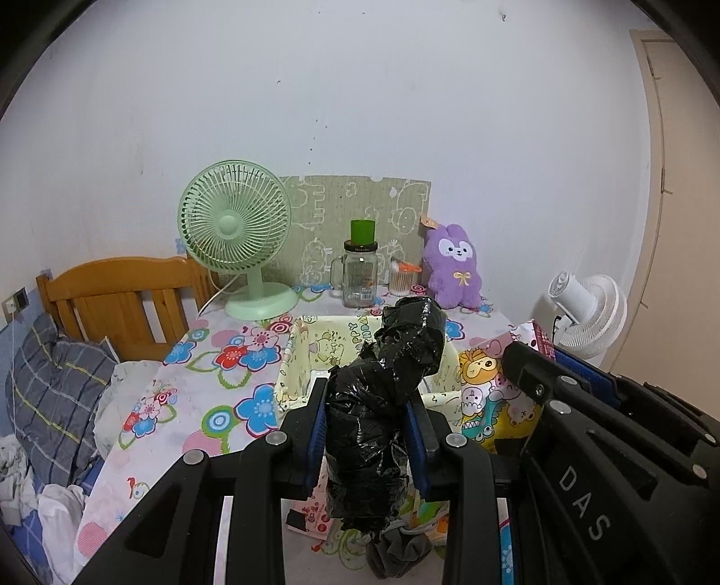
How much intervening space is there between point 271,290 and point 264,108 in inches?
18.25

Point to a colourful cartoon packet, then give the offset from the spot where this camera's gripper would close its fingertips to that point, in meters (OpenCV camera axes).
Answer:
[491, 392], offset (0.064, 0.004, -0.006)

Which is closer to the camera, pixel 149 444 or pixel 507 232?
pixel 149 444

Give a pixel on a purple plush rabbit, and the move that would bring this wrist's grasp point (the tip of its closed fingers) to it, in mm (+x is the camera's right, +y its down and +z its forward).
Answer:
(455, 265), offset (216, -149, 490)

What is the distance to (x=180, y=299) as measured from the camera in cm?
69.4

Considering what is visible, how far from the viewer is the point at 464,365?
145mm

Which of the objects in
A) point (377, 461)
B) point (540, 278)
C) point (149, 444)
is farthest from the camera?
point (540, 278)

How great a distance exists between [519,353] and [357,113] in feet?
2.18

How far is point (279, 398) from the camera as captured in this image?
0.768 feet

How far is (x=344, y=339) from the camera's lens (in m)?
0.38

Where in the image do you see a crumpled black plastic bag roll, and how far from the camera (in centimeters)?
(383, 406), 9.8 centimeters

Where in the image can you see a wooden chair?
[117,301]

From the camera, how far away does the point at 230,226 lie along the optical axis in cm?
41.6

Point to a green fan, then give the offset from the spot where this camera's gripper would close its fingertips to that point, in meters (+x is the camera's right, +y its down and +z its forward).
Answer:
(233, 234), offset (-0.223, -0.173, 0.298)

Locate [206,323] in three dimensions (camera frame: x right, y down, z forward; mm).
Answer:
(-340, 19, 535)

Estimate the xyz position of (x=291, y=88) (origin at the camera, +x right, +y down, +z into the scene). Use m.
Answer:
(-0.173, -0.545, 0.487)

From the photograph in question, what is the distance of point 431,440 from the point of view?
0.242 feet

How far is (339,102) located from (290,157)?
18.3 cm

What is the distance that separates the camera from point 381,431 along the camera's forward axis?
96 millimetres

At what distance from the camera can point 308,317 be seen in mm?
367

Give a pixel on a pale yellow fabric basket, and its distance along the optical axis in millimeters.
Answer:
(292, 373), 293 millimeters

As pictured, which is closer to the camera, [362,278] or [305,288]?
[362,278]

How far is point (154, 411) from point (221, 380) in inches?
4.90
